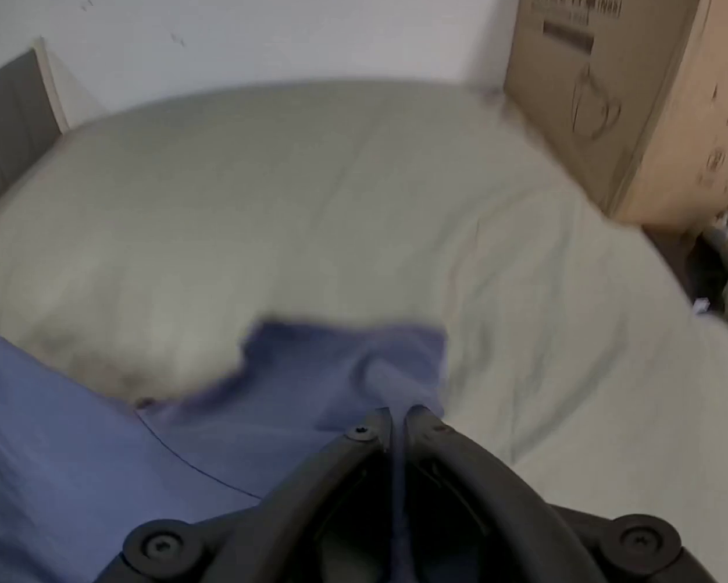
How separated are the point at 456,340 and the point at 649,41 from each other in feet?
1.373

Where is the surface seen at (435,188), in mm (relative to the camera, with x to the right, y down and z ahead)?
(91, -132, 406)

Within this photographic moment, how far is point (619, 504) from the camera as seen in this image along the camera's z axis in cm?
16.3

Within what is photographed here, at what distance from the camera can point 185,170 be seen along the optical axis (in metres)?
0.456

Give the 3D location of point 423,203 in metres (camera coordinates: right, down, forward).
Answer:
(0.070, -0.105, 0.384)

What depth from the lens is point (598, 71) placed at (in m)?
0.319

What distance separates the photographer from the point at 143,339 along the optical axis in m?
0.264

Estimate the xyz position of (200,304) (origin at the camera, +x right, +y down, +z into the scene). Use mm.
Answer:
(-154, 14, 290)

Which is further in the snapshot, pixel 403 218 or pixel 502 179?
pixel 502 179

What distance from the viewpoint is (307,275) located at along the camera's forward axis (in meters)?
0.311

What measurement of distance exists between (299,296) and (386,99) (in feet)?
1.855

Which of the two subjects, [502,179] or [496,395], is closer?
[496,395]

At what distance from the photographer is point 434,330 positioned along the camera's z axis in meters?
0.270

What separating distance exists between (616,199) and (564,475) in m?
0.364

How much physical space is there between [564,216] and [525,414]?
0.951 ft

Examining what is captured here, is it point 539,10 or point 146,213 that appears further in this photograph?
point 539,10

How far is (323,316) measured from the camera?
28.1cm

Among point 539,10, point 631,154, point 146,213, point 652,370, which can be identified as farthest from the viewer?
point 539,10

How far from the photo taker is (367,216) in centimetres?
36.8

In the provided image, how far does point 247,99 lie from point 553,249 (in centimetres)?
75.0

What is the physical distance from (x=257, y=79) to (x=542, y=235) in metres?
0.850

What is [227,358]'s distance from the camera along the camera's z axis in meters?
0.256

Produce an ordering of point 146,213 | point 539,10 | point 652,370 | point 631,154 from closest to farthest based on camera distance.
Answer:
point 652,370 → point 631,154 → point 146,213 → point 539,10
